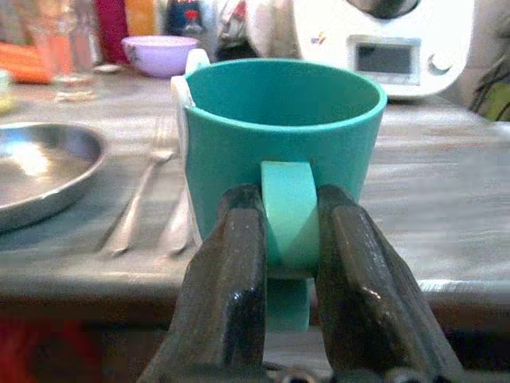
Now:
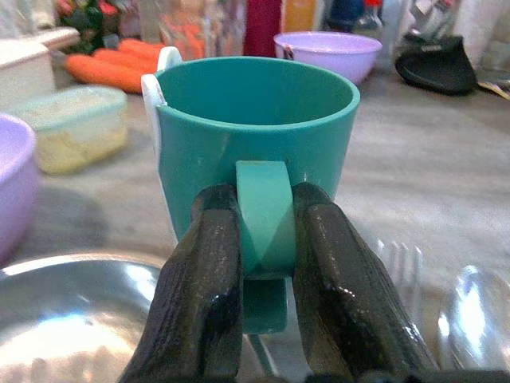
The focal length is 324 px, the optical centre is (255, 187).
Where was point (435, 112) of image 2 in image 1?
hidden
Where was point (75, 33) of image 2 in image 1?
out of view
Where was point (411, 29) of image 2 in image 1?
[223, 33]
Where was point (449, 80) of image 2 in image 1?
hidden
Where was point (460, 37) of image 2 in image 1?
[248, 37]
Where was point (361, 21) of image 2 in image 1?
[188, 28]
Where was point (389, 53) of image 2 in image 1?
[212, 50]
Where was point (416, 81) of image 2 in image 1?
hidden
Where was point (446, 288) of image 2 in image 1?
hidden
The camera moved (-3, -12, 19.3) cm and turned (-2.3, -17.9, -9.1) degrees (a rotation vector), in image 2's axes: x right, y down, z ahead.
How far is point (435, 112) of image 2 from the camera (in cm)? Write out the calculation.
In image 1: hidden, so can't triangulate
Depth by eye ≈ 38.2 cm
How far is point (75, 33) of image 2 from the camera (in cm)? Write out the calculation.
In image 1: out of view, so can't triangulate
Depth by eye ≈ 48.0 cm
